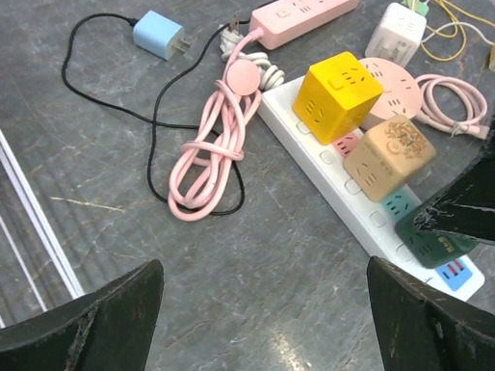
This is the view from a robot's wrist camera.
If the robot turned its wrist camera as little as possible so that the beige cube at (393, 150) ended up dead centre, would it turn right or left?
Right.
If a grasp were aimed at the exact centre of this view, on which side of the white power strip would the gripper close, right or left?
Left.
Would turning the camera right reduce the error in centring the white power strip?
Yes.
Cropping slivers off the image's lower edge, which object is lost sooner, the yellow cube plug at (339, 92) or the white power strip?
The white power strip.
If pixels are streamed from the bottom row upward, does the yellow cube plug arrive after the beige cube at (393, 150)?
Yes.
